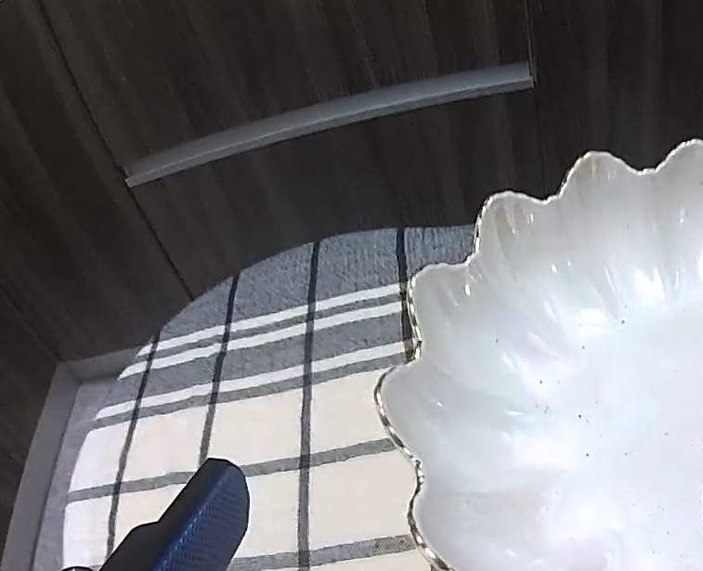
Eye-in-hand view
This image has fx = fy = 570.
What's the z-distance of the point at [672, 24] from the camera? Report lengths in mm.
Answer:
604
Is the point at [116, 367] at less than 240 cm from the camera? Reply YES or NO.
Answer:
YES
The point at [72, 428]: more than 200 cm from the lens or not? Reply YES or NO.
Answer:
NO
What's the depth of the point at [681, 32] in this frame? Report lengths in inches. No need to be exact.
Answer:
24
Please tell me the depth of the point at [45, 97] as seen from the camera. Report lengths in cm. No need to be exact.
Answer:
70
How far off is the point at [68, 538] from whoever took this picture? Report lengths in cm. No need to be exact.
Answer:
30
